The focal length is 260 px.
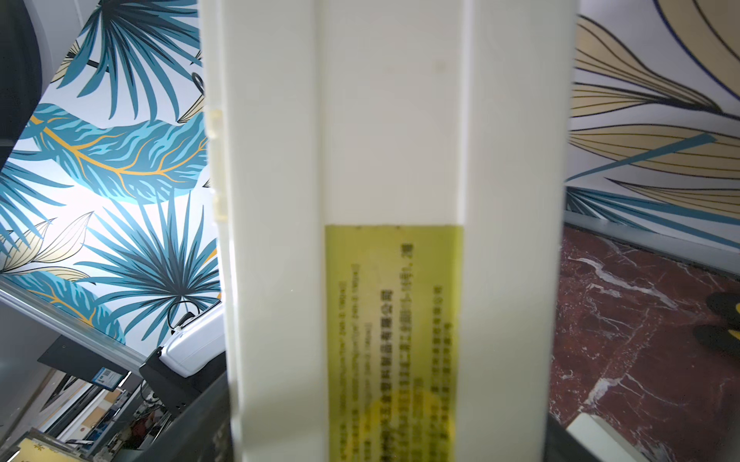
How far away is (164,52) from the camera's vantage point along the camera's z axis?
55.5 centimetres

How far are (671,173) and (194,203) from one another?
83.6cm

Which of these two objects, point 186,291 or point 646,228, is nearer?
point 646,228

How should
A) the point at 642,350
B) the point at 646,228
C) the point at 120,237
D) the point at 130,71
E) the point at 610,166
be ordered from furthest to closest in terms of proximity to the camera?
the point at 120,237 > the point at 130,71 > the point at 646,228 > the point at 610,166 > the point at 642,350

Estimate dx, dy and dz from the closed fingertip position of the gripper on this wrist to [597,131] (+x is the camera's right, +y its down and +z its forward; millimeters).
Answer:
(265, -152, 199)

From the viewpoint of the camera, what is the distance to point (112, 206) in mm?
625

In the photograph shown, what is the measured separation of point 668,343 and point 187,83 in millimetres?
873

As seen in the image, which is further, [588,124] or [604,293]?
[604,293]

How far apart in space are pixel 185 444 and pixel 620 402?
388 millimetres

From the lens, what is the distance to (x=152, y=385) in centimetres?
35.2

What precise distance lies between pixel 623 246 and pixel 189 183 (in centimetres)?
83.9

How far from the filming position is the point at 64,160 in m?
0.582

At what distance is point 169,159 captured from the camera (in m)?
0.615

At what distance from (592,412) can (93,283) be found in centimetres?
102.5

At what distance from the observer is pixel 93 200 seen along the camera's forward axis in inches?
24.20

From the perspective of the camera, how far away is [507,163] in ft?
0.177

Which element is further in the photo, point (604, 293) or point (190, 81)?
point (190, 81)

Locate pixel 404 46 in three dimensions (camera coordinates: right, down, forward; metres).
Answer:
(0.008, -0.033, 0.050)

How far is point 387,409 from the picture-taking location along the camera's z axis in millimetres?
60

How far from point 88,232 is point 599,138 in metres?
1.009

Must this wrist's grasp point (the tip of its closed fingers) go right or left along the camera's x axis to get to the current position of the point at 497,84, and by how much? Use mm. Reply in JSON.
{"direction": "right", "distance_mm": 26}

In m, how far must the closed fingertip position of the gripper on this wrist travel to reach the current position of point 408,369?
0.043

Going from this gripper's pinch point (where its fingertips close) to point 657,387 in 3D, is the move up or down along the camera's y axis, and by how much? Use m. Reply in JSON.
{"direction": "down", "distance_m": 0.096}

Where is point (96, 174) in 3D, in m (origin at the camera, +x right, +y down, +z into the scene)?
(-0.620, -0.113, 0.600)

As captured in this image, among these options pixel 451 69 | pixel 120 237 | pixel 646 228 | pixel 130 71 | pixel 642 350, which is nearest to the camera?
pixel 451 69

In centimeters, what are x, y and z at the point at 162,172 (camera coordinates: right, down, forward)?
(-48.3, -12.2, 62.0)

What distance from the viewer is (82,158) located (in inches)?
23.10
